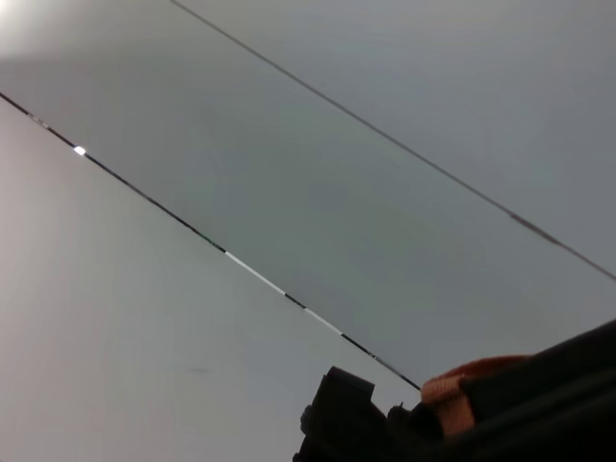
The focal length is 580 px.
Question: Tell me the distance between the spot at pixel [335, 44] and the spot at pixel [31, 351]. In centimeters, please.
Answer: That's roughly 58.8 cm.

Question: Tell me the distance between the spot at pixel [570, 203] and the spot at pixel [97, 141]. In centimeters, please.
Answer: That's roughly 68.8 cm.

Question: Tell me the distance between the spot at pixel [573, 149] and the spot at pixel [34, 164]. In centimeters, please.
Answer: That's roughly 79.4 cm.

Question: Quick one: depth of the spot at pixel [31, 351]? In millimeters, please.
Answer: It's roughly 800 mm from the lens.

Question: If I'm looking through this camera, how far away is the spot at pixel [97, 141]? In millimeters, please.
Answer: Roughly 901 mm.

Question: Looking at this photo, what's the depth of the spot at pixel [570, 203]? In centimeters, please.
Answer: It's roughly 50.8 cm from the lens.

